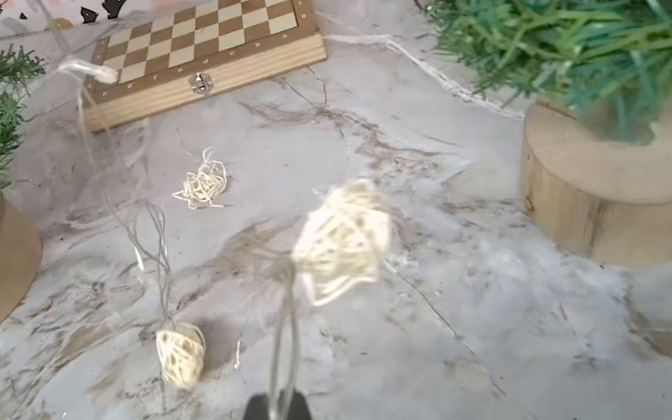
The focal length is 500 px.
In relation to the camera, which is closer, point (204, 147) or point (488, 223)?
point (488, 223)

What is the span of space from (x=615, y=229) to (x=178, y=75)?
1.150ft

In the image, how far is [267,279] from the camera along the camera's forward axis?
32.6cm

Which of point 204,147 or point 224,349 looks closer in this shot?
point 224,349

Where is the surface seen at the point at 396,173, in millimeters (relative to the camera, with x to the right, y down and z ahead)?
(40, -26, 356)

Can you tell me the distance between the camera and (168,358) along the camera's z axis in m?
0.296

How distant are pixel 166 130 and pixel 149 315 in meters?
0.177

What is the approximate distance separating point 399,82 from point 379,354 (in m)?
0.216

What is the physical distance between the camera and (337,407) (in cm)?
27.4

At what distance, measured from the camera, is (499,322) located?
0.937 ft

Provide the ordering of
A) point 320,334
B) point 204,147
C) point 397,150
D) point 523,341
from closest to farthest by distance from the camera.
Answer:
point 523,341 < point 320,334 < point 397,150 < point 204,147

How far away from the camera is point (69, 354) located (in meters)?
0.321

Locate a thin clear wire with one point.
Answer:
(284,349)

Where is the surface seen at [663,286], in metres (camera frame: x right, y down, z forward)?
(0.164, 0.033, 0.282)

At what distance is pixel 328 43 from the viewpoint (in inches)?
18.40

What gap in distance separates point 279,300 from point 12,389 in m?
0.181

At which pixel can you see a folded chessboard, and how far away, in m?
(207, 46), 0.451 m

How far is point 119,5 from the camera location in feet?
2.059

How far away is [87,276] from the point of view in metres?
0.356
